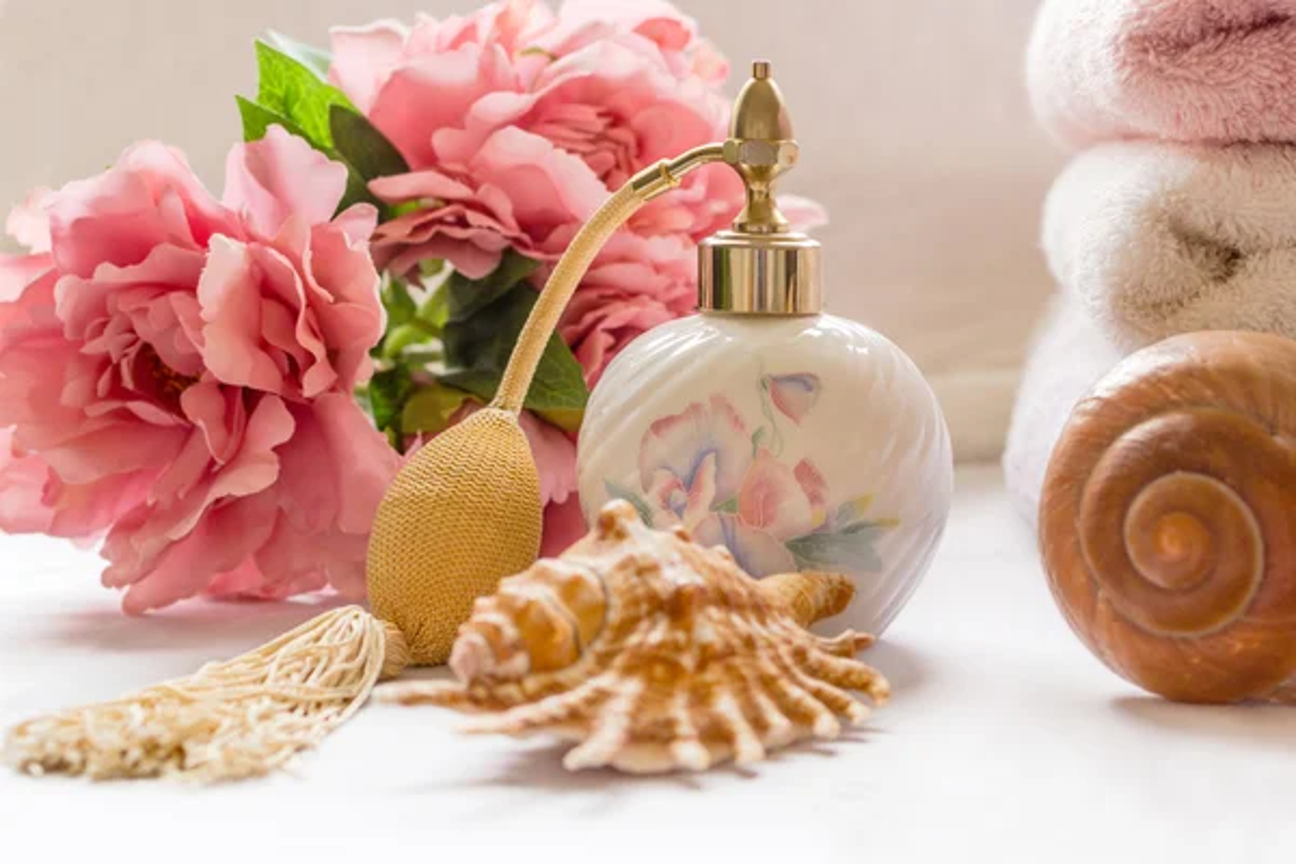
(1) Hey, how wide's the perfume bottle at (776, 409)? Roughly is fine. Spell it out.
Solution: Seven centimetres.
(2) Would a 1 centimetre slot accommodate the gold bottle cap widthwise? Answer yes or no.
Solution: No.
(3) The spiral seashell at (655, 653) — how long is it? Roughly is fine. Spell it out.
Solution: Nine centimetres.
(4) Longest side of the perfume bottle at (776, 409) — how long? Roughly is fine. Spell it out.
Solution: Eleven centimetres.
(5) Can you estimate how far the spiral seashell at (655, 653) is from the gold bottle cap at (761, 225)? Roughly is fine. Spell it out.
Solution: Eleven centimetres.
